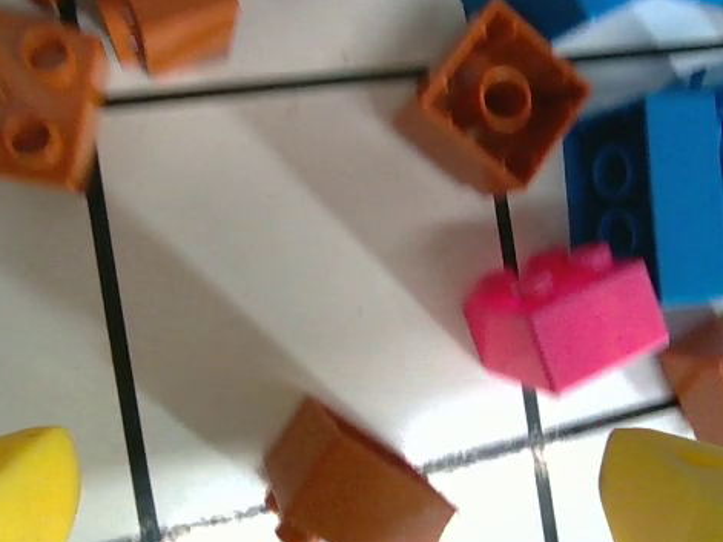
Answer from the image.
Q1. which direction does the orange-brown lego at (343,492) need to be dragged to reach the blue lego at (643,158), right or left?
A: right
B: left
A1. A

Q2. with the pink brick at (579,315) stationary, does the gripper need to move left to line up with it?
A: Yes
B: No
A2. B

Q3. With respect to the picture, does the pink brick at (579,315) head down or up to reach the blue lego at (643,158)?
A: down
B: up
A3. B

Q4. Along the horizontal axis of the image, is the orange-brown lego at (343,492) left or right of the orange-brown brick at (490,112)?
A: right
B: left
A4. B

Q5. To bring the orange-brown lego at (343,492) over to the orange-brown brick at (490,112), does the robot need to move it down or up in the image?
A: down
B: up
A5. B

